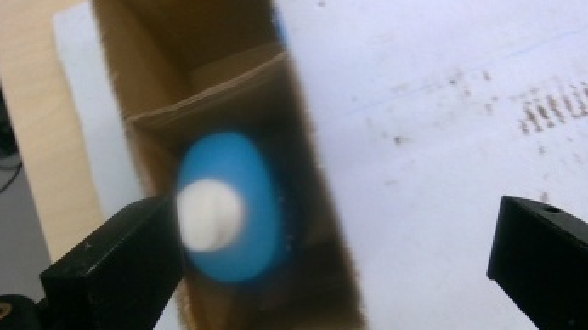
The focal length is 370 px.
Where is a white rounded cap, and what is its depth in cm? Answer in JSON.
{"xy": [209, 203], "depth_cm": 16.6}
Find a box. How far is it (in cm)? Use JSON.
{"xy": [199, 62], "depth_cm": 35.3}
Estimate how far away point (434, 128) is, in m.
0.348
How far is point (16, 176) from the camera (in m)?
1.141
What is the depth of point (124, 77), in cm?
21.6
